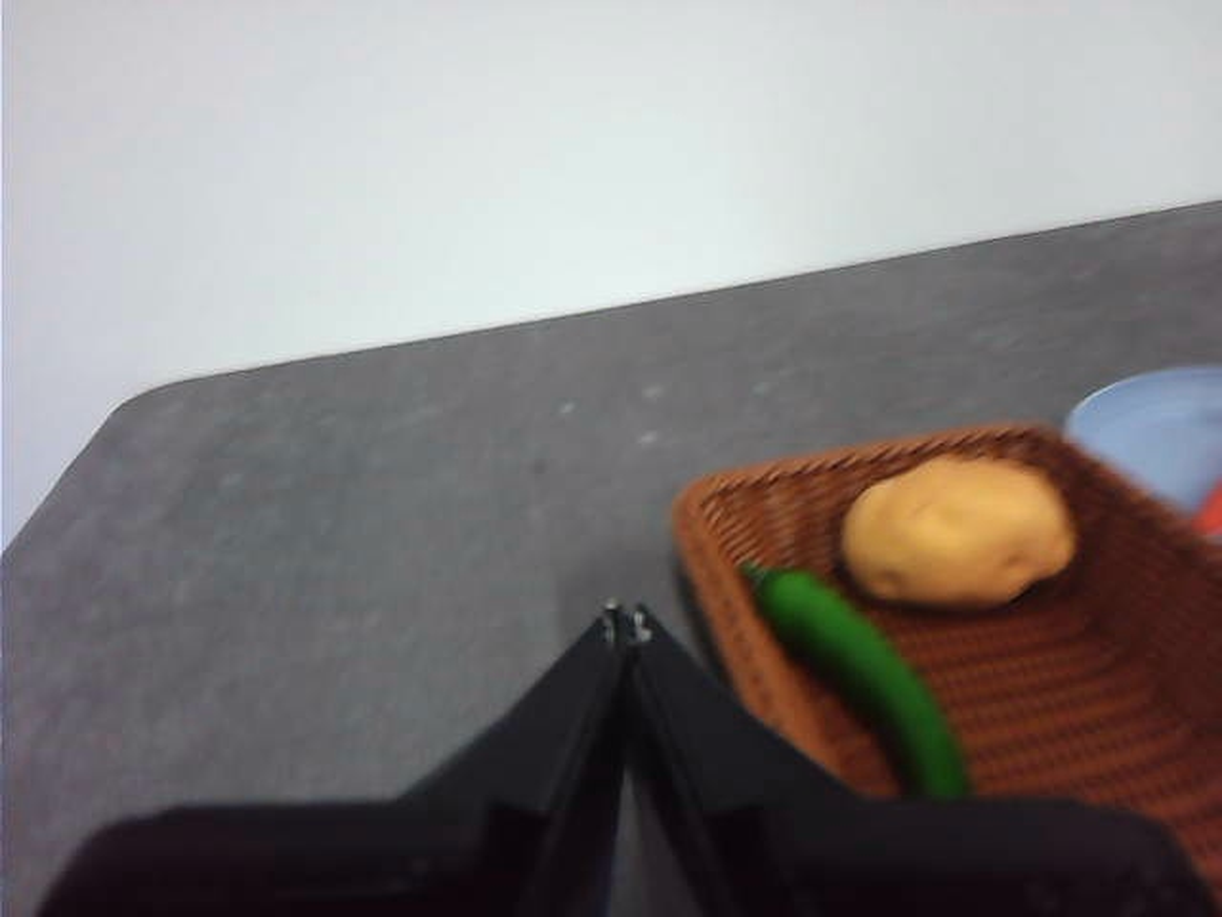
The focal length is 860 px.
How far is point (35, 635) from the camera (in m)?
0.477
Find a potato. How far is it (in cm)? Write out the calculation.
Position in the image: (957, 533)
Edges: (842, 533), (1074, 533)
Size in pixels = 1074 − 842 = 232 px
True size ≈ 9.6 cm
Distance from the camera = focal length × true size ÷ size in pixels = 860 × 9.6 ÷ 232 = 35.6 cm
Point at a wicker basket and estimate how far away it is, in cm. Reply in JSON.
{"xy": [1079, 692], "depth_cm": 34.1}
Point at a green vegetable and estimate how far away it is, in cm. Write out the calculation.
Position in the image: (821, 629)
Edges: (841, 693), (893, 648)
Size in pixels = √((893 − 841)² + (693 − 648)²) = 69 px
True size ≈ 2.6 cm
Distance from the camera = focal length × true size ÷ size in pixels = 860 × 2.6 ÷ 69 = 32.4 cm
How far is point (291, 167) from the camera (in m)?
0.719
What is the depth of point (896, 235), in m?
0.848
